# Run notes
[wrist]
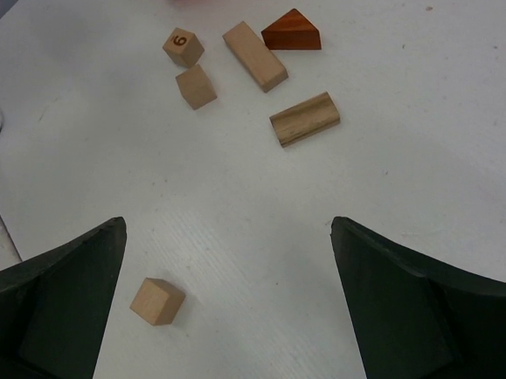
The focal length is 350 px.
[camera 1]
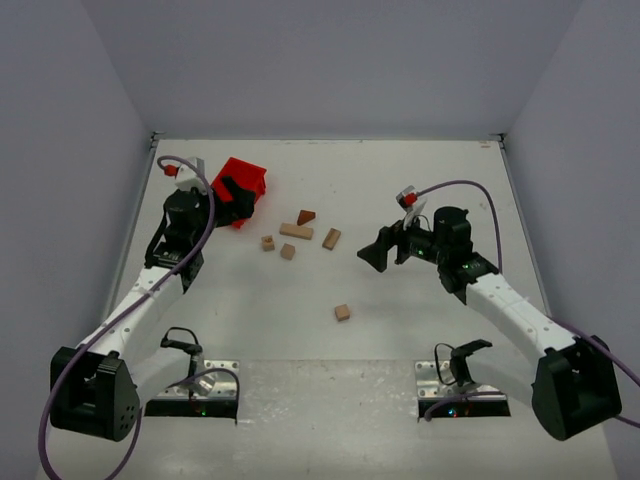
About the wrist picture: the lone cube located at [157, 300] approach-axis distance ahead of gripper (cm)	2.1
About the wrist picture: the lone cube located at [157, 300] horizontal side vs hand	left
